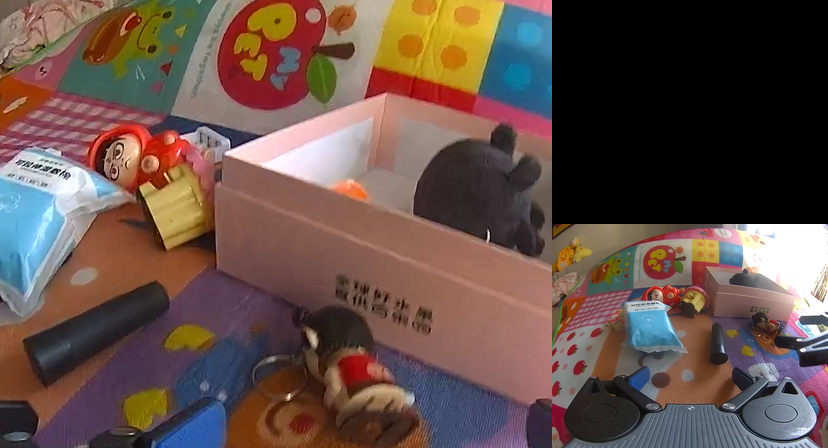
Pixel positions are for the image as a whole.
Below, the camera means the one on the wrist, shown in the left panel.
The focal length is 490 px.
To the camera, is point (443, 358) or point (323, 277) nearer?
point (443, 358)

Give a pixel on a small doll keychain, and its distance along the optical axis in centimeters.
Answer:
(361, 381), 16.8 centimeters

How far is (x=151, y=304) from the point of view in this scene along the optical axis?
0.229m

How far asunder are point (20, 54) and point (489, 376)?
126.4cm

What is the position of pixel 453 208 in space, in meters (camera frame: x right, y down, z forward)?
(0.099, -0.010, 0.262)

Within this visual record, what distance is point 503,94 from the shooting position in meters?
0.383

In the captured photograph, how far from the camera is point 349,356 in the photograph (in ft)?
0.587

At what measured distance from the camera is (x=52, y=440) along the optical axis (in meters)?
0.169

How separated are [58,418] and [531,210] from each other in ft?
0.942

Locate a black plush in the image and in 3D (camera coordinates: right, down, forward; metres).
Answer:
(476, 185), at (0.110, -0.023, 0.256)

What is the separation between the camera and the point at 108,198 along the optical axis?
300 millimetres

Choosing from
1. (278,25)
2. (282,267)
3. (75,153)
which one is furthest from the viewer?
(278,25)

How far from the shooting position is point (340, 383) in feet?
0.559

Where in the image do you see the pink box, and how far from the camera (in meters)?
[433,297], 0.192 meters

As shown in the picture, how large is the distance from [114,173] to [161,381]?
0.571 feet

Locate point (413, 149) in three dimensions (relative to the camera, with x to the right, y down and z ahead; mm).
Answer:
(108, -61, 377)

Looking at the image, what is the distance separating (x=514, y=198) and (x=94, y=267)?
24.3 centimetres

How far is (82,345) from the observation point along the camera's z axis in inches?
7.93

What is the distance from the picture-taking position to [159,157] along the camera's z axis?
32.1cm
